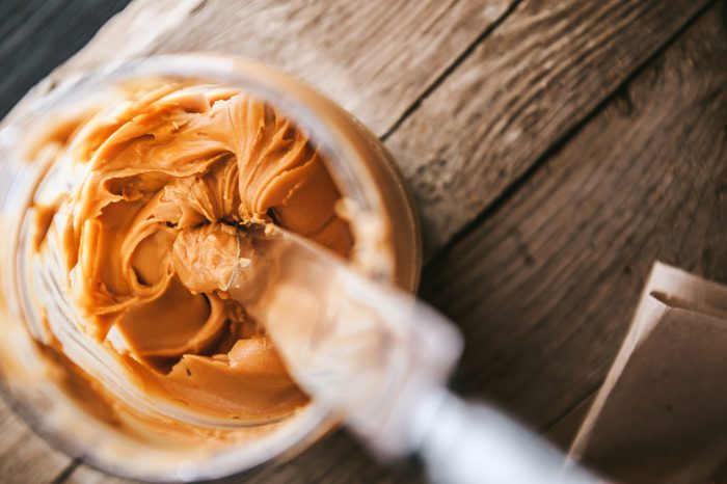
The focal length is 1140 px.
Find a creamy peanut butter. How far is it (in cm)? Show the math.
Position in the image: (194, 221)
Opposite edges: (176, 84), (200, 411)
Size in the image = √((200 − 176)² + (411 − 84)²) = 328 px
Actual size ≈ 7.5 cm
Depth = focal length × actual size ÷ size in the image = 1140 × 7.5 ÷ 328 = 26.1 cm
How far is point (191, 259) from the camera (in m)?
0.261
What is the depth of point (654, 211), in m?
0.282
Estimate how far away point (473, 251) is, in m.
0.282
